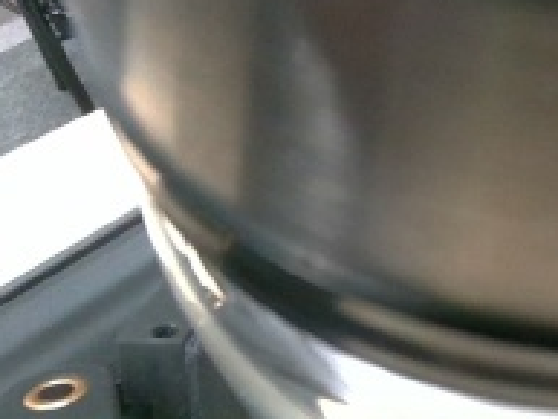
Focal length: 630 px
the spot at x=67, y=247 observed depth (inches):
14.9
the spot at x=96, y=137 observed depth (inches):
16.9
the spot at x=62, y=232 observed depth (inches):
15.1
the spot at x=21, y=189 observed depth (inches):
16.1
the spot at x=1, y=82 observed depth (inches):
58.9
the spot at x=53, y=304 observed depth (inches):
14.0
